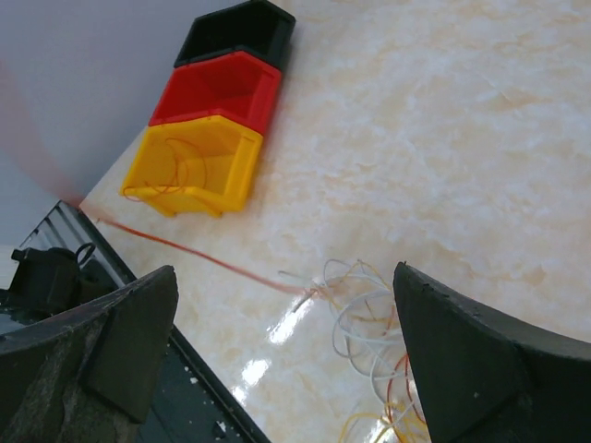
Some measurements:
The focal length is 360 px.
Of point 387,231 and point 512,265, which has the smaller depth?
point 512,265
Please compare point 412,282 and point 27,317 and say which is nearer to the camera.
point 412,282
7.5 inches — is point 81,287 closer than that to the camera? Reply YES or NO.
NO
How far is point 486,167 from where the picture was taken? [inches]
15.3
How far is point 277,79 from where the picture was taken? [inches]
21.7
